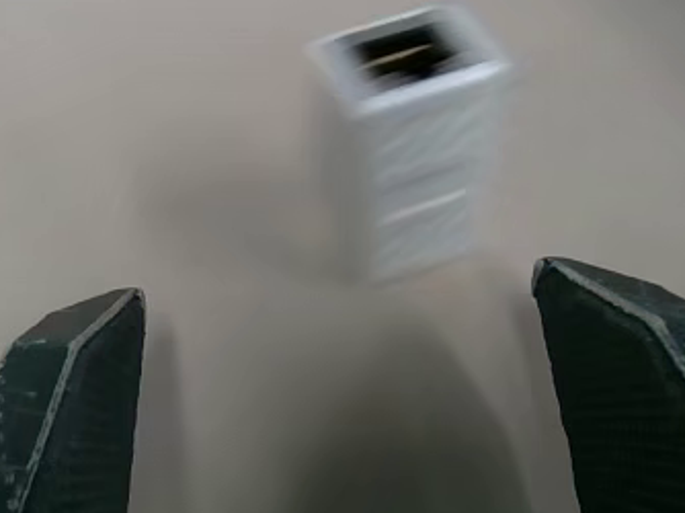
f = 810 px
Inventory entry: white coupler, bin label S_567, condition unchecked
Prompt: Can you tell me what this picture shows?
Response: A blurry white, box-shaped object with an opening in its top stands on a plain pale surface, with two dark gripper fingers at the edges of the view.

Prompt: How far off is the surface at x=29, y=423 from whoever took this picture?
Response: ~6 centimeters

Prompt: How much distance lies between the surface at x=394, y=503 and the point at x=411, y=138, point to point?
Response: ~4 centimeters

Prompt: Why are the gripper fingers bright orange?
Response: They aren't orange; the gripper fingers are dark, nearly black.

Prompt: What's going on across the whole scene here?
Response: Two dark gripper fingers reach in from the lower left and lower right, with a gap between them. Beyond them, a white block-like object with a dark rectangular opening sits on a plain greyish-beige surface. Soft shadows fall across the surface, and the white object looks blurred.

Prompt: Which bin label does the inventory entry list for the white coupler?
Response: The entry lists bin label S_567.

